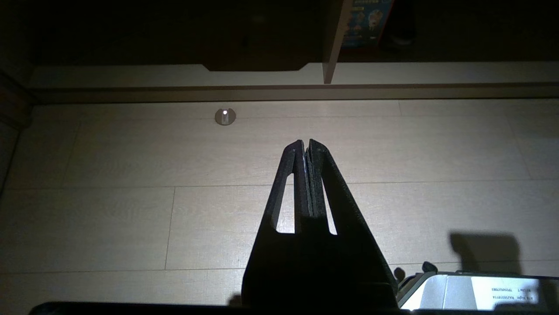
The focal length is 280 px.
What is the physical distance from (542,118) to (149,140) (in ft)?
3.62

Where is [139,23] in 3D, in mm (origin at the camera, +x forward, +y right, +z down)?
(820, -409, -399)

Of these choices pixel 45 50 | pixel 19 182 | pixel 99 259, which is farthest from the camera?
pixel 45 50

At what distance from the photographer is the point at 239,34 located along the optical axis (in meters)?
0.81

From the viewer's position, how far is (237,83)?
747 mm

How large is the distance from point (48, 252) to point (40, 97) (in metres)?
0.42

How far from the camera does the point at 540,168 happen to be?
744 mm

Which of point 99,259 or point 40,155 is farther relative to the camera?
point 40,155

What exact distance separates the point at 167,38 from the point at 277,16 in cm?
32.3

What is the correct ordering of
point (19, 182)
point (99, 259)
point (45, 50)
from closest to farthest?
point (99, 259), point (19, 182), point (45, 50)

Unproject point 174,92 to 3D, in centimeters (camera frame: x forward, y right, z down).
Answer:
(76.7, -28.5, -18.5)

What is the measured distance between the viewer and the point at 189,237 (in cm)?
67.6

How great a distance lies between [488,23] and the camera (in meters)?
0.82

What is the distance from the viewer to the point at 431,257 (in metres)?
0.66

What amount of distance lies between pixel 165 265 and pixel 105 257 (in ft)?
0.47

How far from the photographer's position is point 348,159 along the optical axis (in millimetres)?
751

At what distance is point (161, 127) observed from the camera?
782mm

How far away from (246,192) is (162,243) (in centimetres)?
23.1

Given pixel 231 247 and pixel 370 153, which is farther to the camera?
pixel 370 153

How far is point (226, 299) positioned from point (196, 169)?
1.046 feet

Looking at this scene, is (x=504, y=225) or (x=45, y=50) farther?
(x=45, y=50)

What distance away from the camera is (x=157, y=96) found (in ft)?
2.55

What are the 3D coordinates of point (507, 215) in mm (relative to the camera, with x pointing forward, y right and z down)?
(697, 564, 135)
